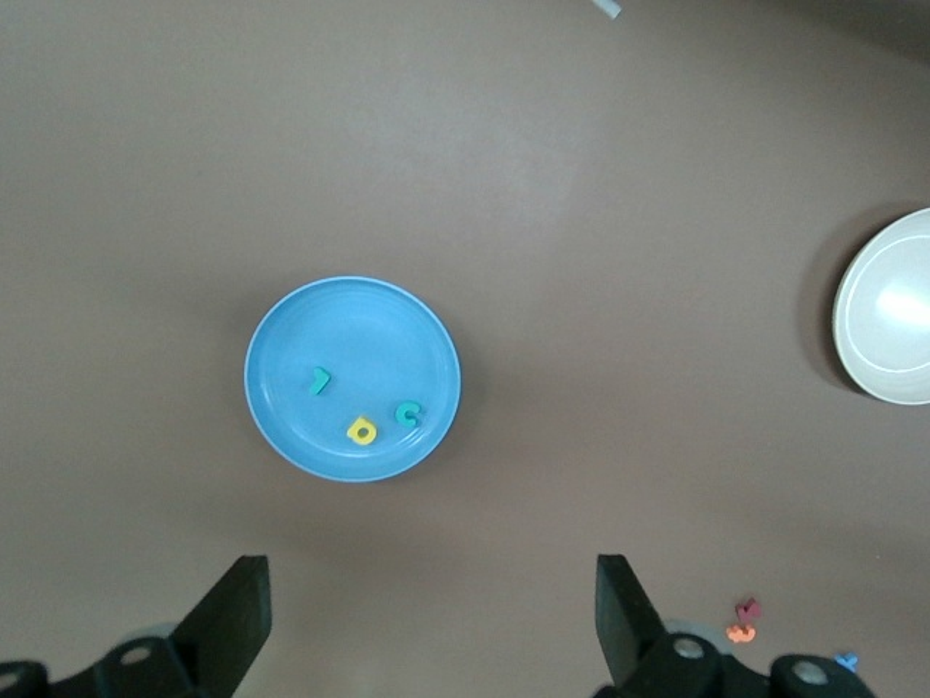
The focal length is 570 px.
[request] How much left-right adjustment before the fingers are lined up with the blue plate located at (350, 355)?
[reply] left by 0.103 m
[request] Along the approach direction, how far must the gripper still advance to reach the blue plate?
[reply] 0.377 m
[request] In this camera frame, is the blue plate above or below where the gripper is pointing, i.e. should it move up or down?
[reply] up
